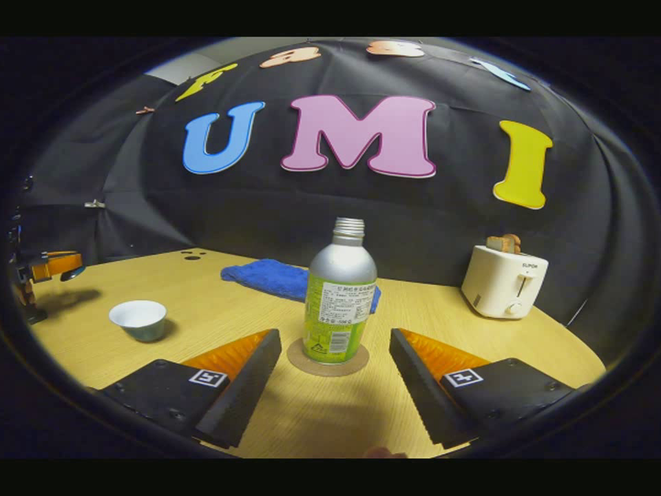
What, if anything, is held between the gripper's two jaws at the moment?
The gripper isn't holding anything; its jaws are open.
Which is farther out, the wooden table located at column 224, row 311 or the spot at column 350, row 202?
The spot at column 350, row 202
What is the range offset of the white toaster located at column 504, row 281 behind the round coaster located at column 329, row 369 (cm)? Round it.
Around 10 centimeters
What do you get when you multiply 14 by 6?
84
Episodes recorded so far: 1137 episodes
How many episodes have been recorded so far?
So far, 1137 episodes have been recorded.
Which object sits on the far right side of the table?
It is a white toaster with bread sticking out of the top.
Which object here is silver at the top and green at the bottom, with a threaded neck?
A metal bottle
